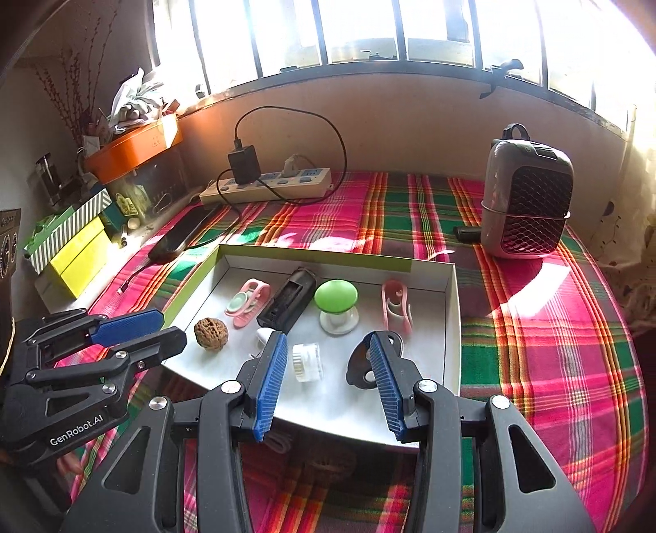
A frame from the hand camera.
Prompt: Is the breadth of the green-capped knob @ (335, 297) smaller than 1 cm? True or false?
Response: false

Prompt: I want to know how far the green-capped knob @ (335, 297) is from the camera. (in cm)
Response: 19.0 cm

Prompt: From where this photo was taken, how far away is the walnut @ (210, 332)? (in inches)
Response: 7.4 in

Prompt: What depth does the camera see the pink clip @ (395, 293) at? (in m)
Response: 0.204 m

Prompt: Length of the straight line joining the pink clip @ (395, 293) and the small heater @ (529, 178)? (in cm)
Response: 17.4 cm

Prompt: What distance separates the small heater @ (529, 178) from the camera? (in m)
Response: 0.166 m

